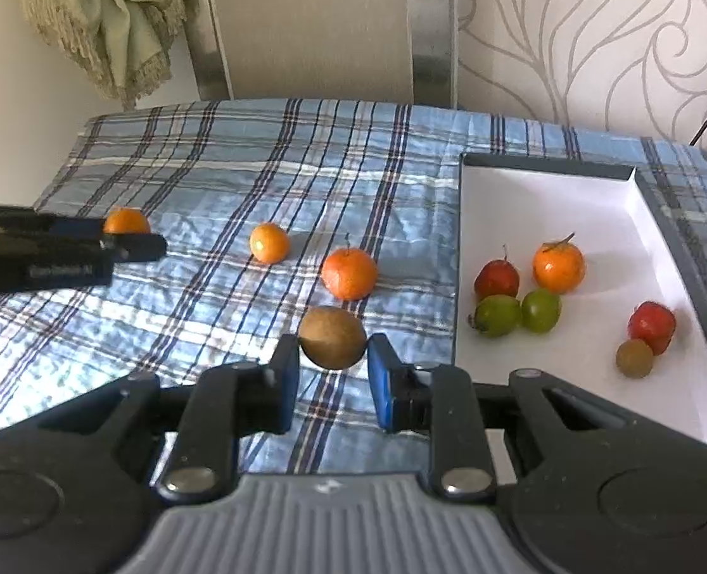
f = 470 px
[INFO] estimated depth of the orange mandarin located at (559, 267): 12 inches
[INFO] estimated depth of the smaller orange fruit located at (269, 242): 14 inches
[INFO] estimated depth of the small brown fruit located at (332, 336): 5 inches
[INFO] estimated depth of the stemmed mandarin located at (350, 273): 13 inches
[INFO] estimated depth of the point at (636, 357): 10 inches
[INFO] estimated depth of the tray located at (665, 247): 12 inches
